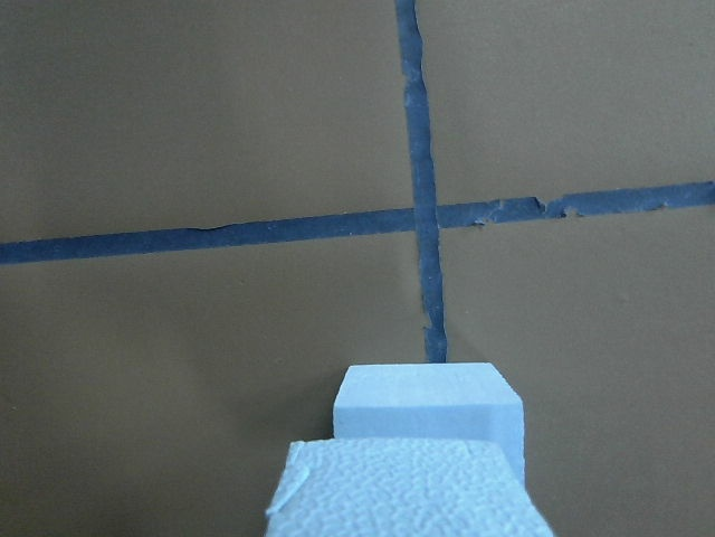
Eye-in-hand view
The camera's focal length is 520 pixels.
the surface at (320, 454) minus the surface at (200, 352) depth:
-9.3 cm.
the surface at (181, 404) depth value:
23.4 cm.
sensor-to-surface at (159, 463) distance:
23.6 cm.
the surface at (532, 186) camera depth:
22.1 cm.
